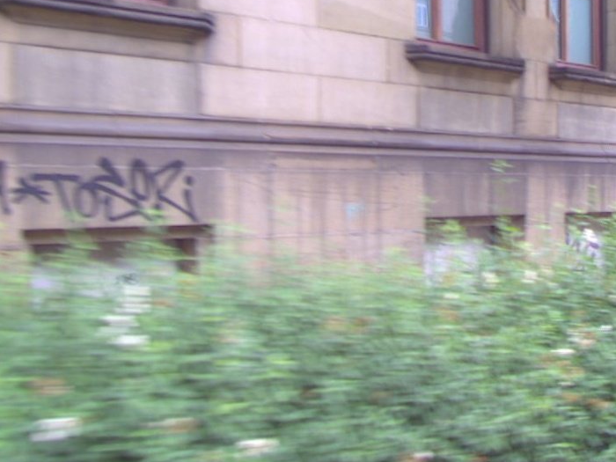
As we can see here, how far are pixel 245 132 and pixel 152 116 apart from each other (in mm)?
615

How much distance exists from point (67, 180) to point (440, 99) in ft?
9.83

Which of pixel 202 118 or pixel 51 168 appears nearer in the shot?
pixel 51 168

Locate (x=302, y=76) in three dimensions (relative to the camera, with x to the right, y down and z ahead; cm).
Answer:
(-3, -98, 581)

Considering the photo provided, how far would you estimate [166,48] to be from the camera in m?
5.19

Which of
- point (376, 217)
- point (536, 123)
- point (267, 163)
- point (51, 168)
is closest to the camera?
point (51, 168)

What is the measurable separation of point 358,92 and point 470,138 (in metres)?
1.12

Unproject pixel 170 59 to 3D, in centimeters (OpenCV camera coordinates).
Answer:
(-80, -97, 523)

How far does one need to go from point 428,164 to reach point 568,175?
167cm

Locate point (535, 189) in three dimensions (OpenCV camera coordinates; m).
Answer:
(1.89, -0.33, 7.16)

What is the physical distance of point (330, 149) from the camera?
5815 mm

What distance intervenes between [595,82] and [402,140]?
2542 mm

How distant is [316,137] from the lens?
578 cm

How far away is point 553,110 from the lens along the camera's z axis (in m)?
7.41

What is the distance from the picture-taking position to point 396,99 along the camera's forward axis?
6304 mm

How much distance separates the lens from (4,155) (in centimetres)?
453

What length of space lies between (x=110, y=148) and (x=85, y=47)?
0.55 metres

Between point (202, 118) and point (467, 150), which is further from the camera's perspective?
point (467, 150)

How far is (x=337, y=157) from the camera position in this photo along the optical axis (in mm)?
5888

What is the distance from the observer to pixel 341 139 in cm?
594

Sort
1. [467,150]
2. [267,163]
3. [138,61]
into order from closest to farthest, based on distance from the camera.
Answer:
[138,61], [267,163], [467,150]

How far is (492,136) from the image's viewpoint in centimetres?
688

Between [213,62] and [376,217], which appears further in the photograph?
[376,217]
